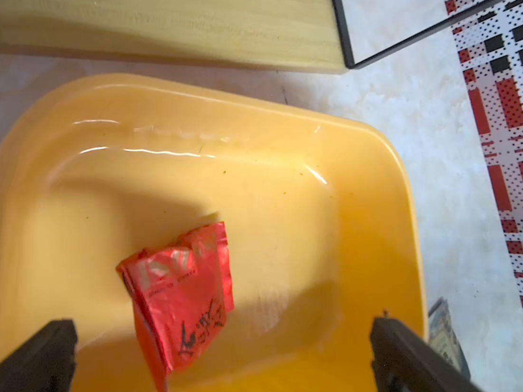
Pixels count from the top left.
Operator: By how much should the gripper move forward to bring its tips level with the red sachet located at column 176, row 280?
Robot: 45 millimetres
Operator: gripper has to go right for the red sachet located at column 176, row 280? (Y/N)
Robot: N
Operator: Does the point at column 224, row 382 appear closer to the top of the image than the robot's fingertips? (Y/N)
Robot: N
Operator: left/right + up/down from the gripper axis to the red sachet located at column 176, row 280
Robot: 20 millimetres left; 26 millimetres down
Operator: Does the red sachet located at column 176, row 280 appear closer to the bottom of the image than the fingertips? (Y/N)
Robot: N
